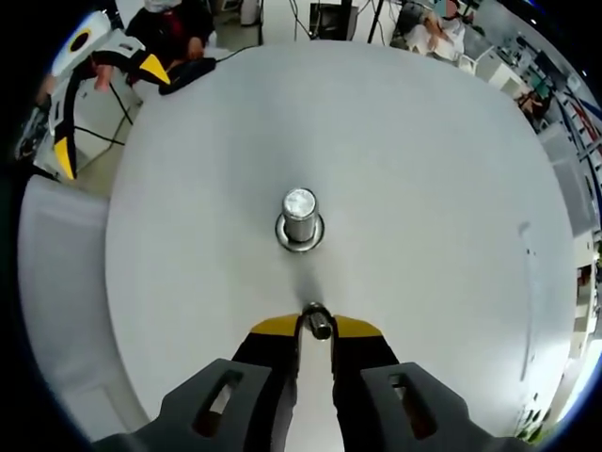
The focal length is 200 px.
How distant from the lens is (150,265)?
0.497 feet

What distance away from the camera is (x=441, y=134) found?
8.05 inches

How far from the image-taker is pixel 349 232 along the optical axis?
0.165m

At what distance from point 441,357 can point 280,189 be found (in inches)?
8.96

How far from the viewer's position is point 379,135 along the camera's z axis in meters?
0.195

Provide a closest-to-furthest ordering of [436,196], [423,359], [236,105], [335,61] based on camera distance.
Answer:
[423,359] < [436,196] < [236,105] < [335,61]

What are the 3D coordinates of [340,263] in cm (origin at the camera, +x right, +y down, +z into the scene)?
(2.6, 2.6, 15.8)

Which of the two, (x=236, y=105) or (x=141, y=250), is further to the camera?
(x=236, y=105)

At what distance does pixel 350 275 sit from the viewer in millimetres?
156

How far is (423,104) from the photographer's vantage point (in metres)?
0.220

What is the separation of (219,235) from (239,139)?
104 millimetres

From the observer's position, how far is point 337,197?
0.568 feet

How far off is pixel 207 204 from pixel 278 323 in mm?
132

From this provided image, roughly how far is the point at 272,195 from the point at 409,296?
0.150 m

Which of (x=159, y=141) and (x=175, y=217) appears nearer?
(x=175, y=217)

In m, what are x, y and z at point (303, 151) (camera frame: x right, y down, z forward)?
(-0.005, -0.077, 0.185)

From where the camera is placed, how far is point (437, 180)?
18.3 cm

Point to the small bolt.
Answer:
(319,321)
